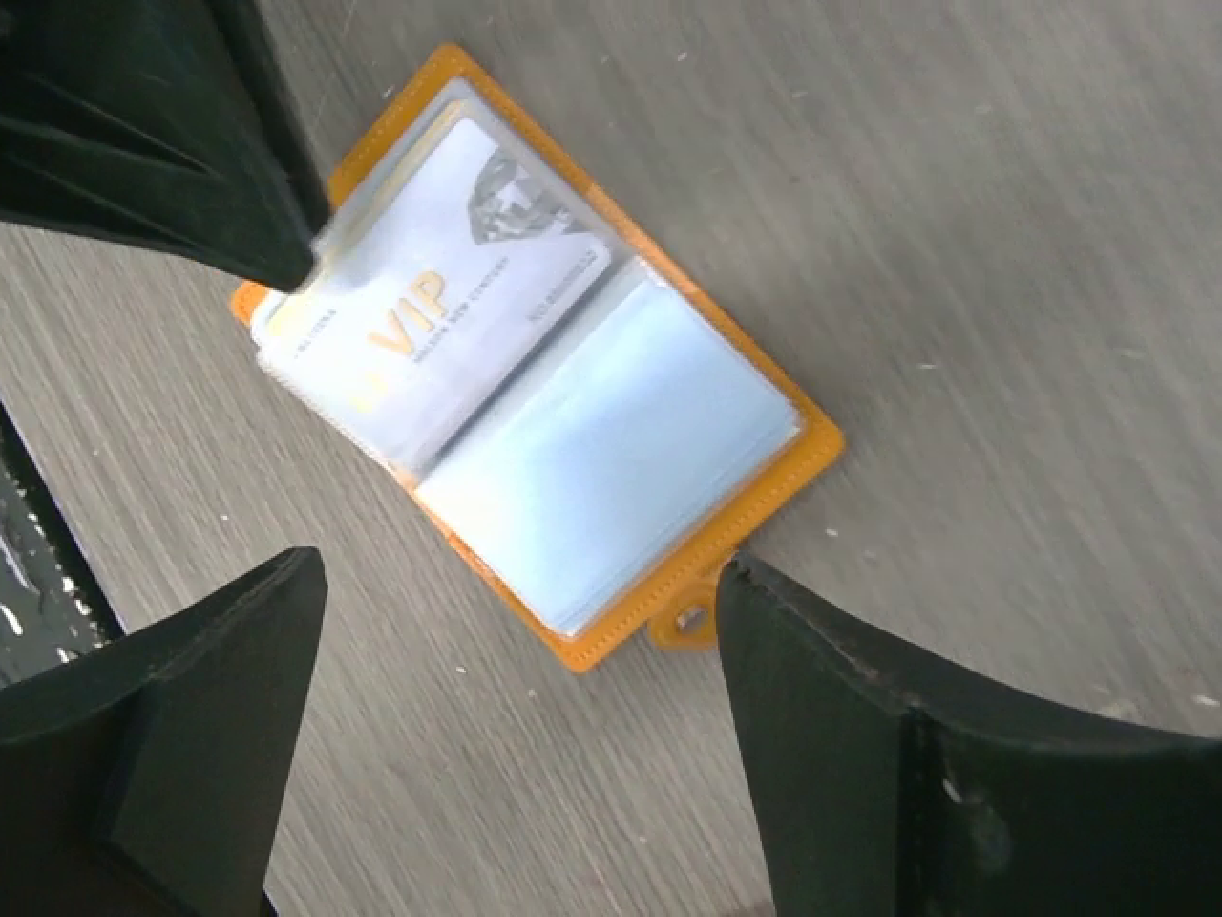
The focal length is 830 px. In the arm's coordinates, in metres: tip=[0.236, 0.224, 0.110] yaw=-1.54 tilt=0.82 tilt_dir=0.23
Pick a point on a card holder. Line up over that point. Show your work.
Card holder: at (497, 339)
Where the gripper would land: (582, 509)
Gap right in the picture ≈ -0.024 m
Gap up in the picture ≈ 0.048 m
Picture right, in the arm's axes = (cos(yaw), sin(yaw)) = (cos(-1.54), sin(-1.54)) = (0.031, -1.000)
Picture up, in the arm's axes = (-sin(yaw), cos(yaw)) = (1.000, 0.031)
Move = gap right × picture right + gap up × picture up = -0.024 × (0.031, -1.000) + 0.048 × (1.000, 0.031) = (0.047, 0.025) m
New position = tip + move = (0.236, 0.224) + (0.047, 0.025) = (0.283, 0.249) m
Distance to move = √(0.047² + 0.025²) = 0.053 m
Already lined up (within 0.02 m)? 0.053 ≥ 0.02, so no
